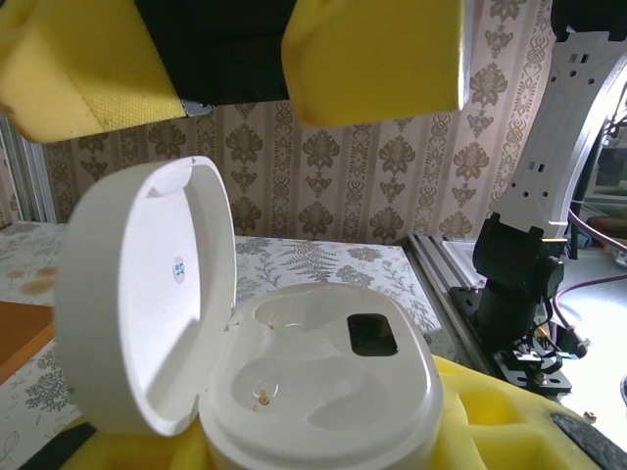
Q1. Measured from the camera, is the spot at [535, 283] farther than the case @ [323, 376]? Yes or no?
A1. Yes

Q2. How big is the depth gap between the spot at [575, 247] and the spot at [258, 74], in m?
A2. 0.517

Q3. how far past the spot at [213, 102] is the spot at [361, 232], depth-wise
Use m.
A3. 0.606

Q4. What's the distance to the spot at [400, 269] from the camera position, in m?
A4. 0.627

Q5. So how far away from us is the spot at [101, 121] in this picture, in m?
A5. 0.108

